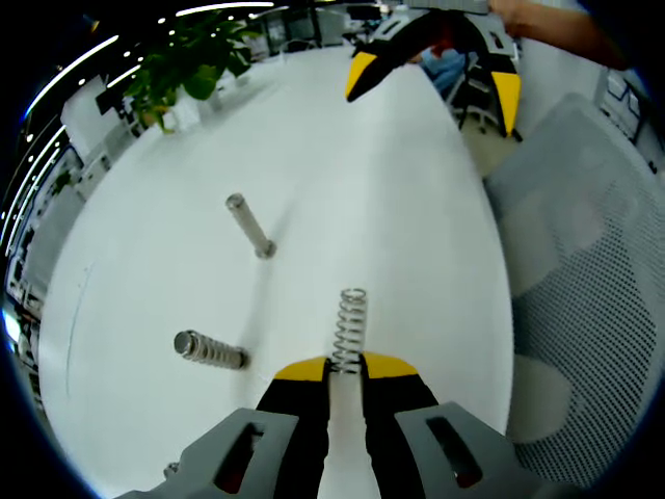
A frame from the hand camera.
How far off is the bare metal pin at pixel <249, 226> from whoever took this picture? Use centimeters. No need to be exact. Looks like 14cm.
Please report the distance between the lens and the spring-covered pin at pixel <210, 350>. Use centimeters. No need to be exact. The spring-covered pin at pixel <210, 350> sits about 9cm away.
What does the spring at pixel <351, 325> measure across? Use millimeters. Looks like 17mm.
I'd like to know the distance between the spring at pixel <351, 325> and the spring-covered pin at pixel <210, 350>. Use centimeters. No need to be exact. Somewhere around 8cm.
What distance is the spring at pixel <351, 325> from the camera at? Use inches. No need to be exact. About 5in.
